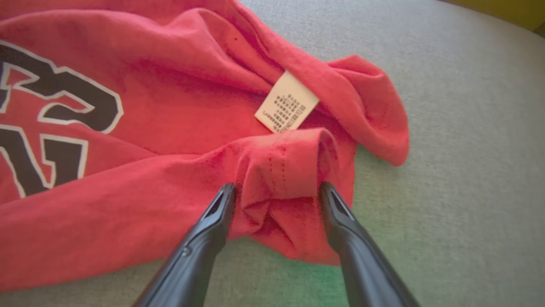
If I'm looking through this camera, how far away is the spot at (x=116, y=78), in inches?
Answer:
The spot at (x=116, y=78) sits about 5.7 in away.
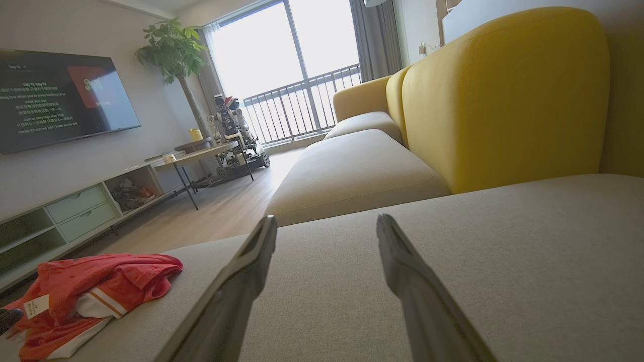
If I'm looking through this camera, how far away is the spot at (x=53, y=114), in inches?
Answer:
The spot at (x=53, y=114) sits about 67.6 in away.
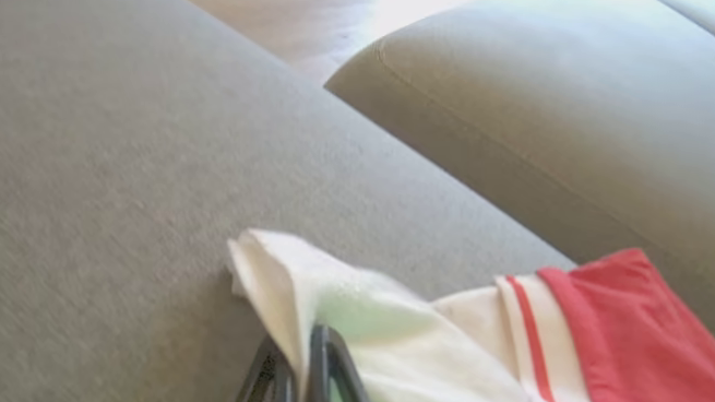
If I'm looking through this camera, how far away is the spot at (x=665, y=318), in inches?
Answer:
The spot at (x=665, y=318) sits about 6.7 in away.
